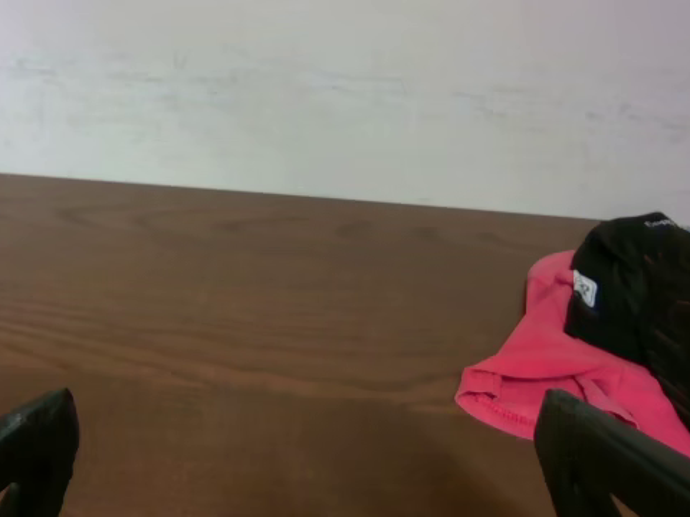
<question>From the fingertips, how far forward (along the gripper axis) is the white label at (585, 286)?
A. 31 centimetres
B. 64 centimetres
C. 7 centimetres
D. 15 centimetres</question>
<answer>A</answer>
<question>How much lateral travel brings the tool tip in line with the white label at (585, 286)?
A. right: 26 centimetres
B. left: 26 centimetres</question>
<answer>A</answer>
